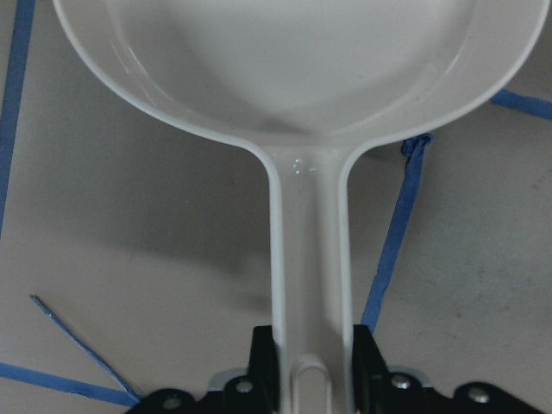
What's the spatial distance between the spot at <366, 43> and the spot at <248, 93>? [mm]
69 millimeters

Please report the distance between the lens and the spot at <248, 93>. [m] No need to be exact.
0.21 meters

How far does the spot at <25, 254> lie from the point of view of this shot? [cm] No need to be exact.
24 centimeters

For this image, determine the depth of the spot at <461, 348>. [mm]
252 millimeters

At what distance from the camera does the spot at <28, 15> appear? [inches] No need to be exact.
9 inches

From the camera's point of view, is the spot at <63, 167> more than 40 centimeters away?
no

